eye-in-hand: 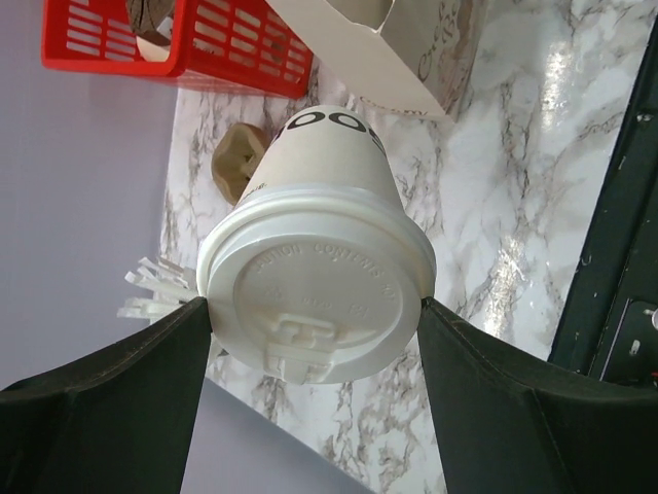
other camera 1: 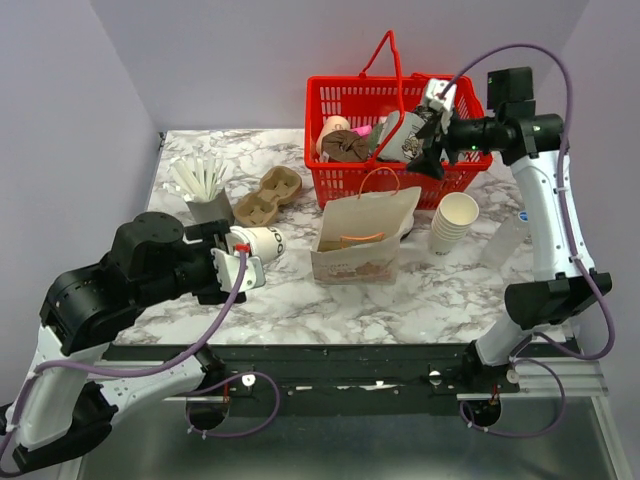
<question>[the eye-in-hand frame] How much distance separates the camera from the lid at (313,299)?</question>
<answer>140 mm</answer>
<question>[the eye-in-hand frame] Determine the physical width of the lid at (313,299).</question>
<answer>81 mm</answer>
